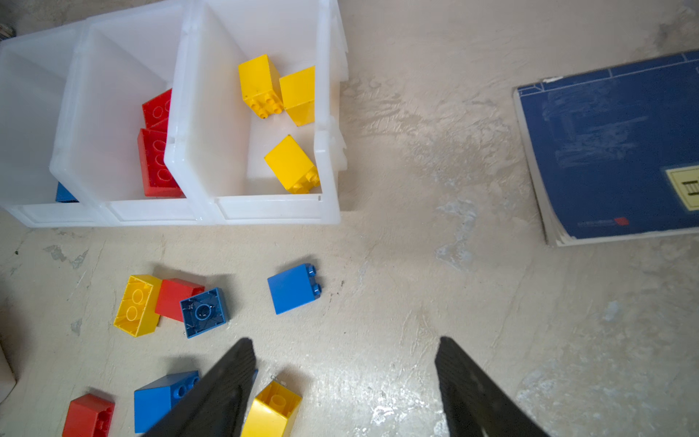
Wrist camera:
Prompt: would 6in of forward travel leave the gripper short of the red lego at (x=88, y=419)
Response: No.

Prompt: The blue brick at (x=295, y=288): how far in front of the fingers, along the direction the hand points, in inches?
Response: 4.2

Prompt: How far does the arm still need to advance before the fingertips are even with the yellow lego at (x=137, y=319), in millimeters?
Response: 115

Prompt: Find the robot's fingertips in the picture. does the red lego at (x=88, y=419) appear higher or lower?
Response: Lower.

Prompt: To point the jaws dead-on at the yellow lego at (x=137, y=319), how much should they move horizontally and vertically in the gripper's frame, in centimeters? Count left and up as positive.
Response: [20.5, -10.9]

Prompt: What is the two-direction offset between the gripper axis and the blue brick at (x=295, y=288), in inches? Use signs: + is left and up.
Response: [1.7, -2.6]

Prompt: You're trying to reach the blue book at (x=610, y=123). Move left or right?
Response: right

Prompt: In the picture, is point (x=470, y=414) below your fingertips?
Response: Yes.

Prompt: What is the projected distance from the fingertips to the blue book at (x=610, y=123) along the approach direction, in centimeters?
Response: 13.6

